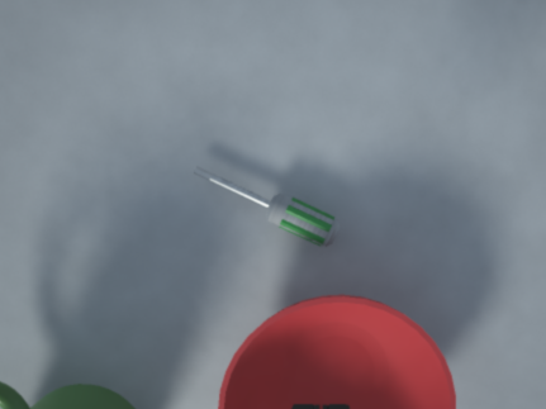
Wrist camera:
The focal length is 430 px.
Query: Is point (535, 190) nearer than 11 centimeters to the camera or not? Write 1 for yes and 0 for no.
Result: 0
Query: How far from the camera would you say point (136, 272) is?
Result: approximately 26.9 centimeters
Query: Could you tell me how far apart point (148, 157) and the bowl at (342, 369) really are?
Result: approximately 17.2 centimeters
